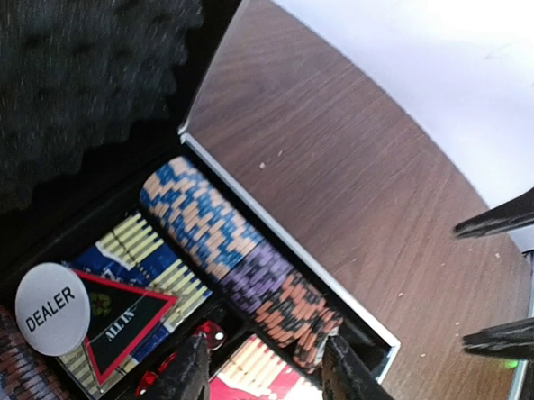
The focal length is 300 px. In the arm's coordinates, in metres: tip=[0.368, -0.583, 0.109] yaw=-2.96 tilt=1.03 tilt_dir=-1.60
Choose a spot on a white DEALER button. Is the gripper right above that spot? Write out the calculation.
White DEALER button: at (51, 301)
Going straight down, the gripper lands at: (223, 355)
Gap right in the picture ≈ -0.092 m
Gap up in the picture ≈ 0.013 m
Picture right, in the arm's axes = (cos(yaw), sin(yaw)) = (cos(-2.96), sin(-2.96)) = (-0.984, -0.181)
Picture up, in the arm's axes = (-sin(yaw), cos(yaw)) = (0.181, -0.984)
Move = gap right * picture right + gap up * picture up = -0.092 * (-0.984, -0.181) + 0.013 * (0.181, -0.984) = (0.093, 0.004) m
Target = tip + move = (0.368, -0.583) + (0.093, 0.004) = (0.461, -0.579) m
Distance to move = sqrt(0.093^2 + 0.004^2) = 0.093 m
Lined up (within 0.02 m)? 0.093 >= 0.02, so no
